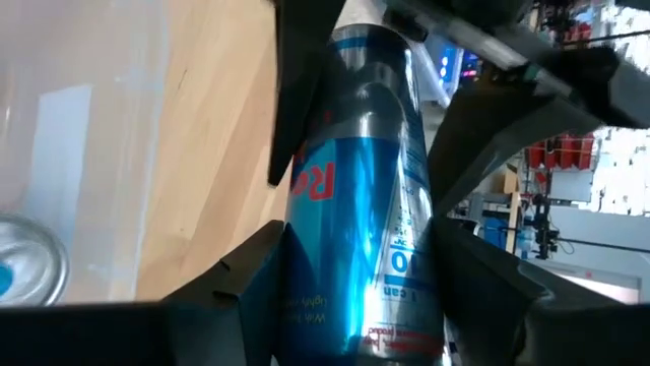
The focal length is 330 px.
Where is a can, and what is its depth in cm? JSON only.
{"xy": [362, 319], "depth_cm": 7.9}
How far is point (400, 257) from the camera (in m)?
0.09
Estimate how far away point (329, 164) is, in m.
0.10
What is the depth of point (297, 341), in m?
0.08
